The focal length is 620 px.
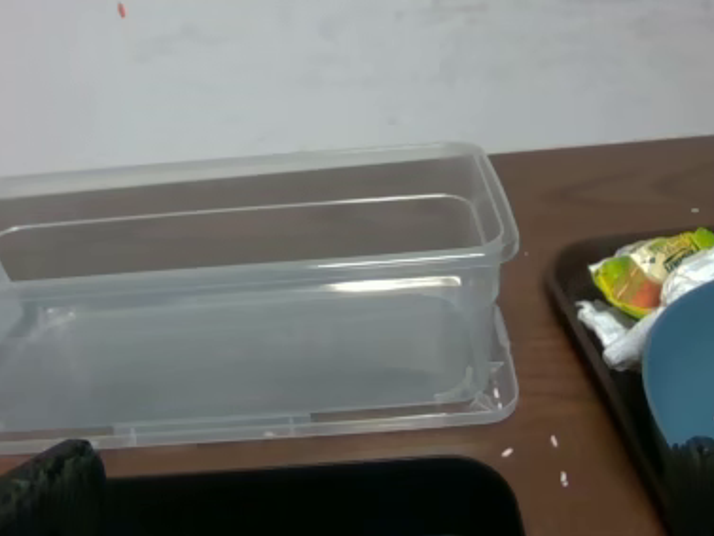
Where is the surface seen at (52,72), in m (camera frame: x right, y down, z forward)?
(-0.277, -0.177, 0.564)

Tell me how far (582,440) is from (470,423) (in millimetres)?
56

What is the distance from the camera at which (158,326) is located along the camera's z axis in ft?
0.964

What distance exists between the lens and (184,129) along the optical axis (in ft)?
1.946

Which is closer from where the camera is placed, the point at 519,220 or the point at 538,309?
the point at 538,309

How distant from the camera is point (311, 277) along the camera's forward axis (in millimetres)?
270

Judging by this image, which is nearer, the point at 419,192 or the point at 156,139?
the point at 419,192

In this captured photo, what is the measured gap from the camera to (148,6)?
534mm

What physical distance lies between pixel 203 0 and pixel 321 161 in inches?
10.11

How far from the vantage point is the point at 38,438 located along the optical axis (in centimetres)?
34.0

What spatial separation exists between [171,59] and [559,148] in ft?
1.250

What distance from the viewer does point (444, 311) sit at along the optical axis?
0.288m

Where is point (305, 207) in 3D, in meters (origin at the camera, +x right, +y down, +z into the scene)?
(-0.032, -0.038, 0.385)

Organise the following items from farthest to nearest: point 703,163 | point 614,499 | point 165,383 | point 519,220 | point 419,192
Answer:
point 703,163 > point 519,220 > point 419,192 > point 165,383 > point 614,499

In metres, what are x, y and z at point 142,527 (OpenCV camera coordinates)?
(-0.092, 0.112, 0.270)

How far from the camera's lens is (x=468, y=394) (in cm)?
32.6

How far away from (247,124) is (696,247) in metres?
0.404

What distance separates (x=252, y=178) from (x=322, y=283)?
13.2cm

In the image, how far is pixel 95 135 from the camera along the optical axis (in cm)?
59.5

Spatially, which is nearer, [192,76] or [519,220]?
[519,220]

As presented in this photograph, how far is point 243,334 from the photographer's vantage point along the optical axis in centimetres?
29.6

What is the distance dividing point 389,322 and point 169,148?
0.395 m

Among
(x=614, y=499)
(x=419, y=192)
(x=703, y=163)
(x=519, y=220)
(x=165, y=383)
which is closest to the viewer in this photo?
(x=614, y=499)
